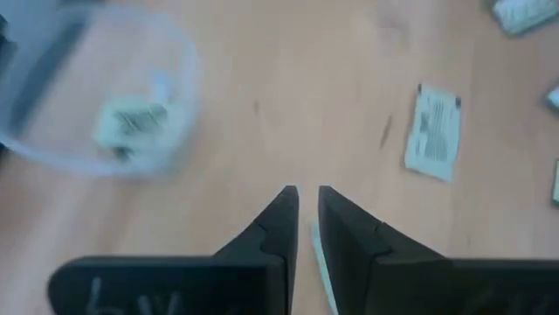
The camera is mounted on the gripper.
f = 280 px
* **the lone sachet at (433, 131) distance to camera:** 7 inches
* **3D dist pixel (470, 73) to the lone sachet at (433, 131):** 2 inches
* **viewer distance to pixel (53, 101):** 8 inches
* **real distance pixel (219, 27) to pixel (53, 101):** 5 inches
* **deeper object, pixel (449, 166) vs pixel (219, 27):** Pixel (219, 27)
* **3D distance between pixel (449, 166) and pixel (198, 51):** 7 inches
